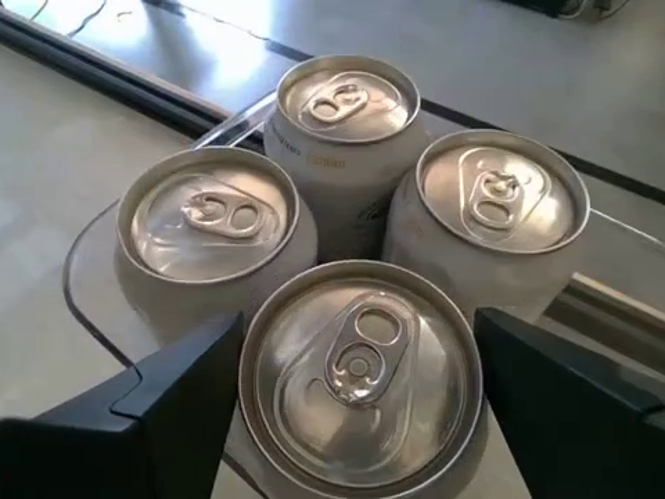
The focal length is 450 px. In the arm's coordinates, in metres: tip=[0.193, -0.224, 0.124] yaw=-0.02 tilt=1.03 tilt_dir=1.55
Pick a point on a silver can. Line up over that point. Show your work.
Silver can: pixel (360, 369)
Going straight down, the gripper lands at: (364, 328)
Error right in the picture: about -0.003 m
Error up in the picture: about -0.016 m
Picture right, in the arm's axes = (cos(yaw), sin(yaw)) = (cos(-0.02), sin(-0.02)) = (1.000, -0.020)
Picture up, in the arm's axes = (-sin(yaw), cos(yaw)) = (0.020, 1.000)
Move = error right * picture right + error up * picture up = -0.003 * (1.000, -0.020) + (-0.016) * (0.020, 1.000) = (-0.003, -0.016) m
Goal = tip + move = (0.193, -0.224) + (-0.003, -0.016) = (0.190, -0.240) m
Length of the move = sqrt((-0.003)^2 + (-0.016)^2) = 0.016 m
Lined up before the move (within 0.02 m)? 0.016 < 0.02, so yes
